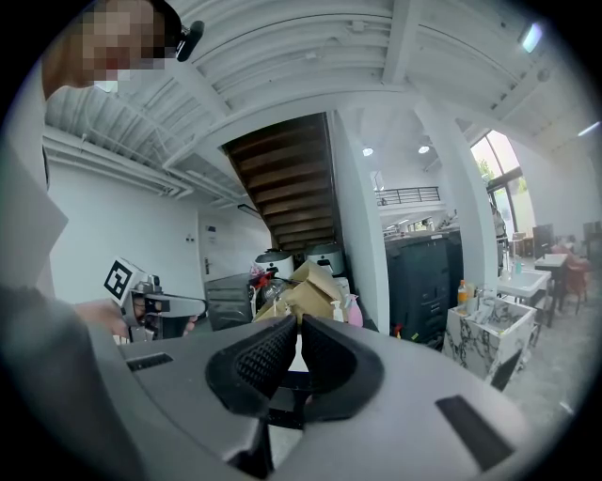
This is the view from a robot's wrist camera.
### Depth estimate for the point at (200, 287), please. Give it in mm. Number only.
2288

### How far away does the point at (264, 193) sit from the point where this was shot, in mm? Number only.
2184

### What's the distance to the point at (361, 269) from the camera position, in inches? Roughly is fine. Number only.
57

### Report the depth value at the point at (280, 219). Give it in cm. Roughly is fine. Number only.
263

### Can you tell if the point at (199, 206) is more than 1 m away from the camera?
Yes

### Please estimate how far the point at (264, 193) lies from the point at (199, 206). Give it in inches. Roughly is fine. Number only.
61

